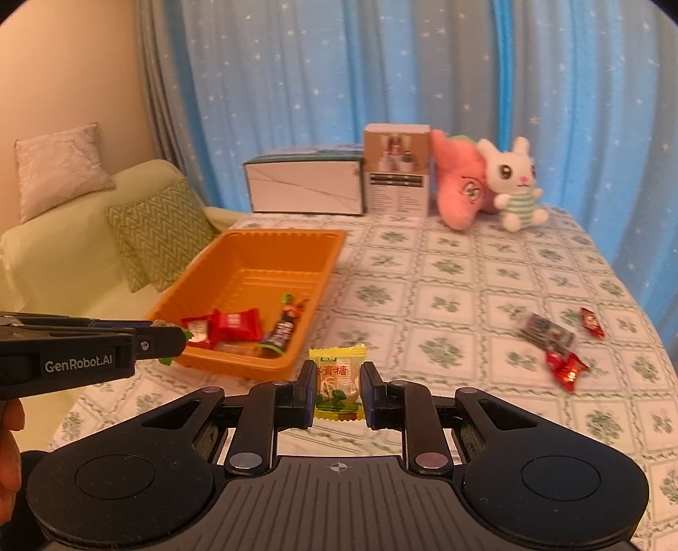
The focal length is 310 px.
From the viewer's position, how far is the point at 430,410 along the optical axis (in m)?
0.078

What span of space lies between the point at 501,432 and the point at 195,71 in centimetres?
152.6

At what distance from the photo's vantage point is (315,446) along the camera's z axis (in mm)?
272

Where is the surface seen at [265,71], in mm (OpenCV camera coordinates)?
(-257, -789, 906)

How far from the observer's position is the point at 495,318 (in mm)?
381

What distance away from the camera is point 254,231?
50.4cm

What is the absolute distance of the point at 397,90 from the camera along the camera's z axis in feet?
2.469

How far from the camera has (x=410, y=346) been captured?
0.363 metres

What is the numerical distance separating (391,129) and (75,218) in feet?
3.971

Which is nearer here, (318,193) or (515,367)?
(515,367)

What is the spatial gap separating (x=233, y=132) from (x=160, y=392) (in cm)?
118.0

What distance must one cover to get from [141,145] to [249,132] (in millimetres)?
709

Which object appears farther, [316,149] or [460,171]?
[316,149]

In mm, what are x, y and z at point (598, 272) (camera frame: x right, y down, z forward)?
(466, -38, 426)

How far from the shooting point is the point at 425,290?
44.3 cm

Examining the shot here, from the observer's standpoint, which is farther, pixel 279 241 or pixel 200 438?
pixel 279 241

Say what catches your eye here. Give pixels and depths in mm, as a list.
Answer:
- yellow candy packet (338, 382): 132 mm
- dark packet (547, 333): 321 mm
- basket (237, 254): 518 mm

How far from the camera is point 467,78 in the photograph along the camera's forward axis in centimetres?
58.9
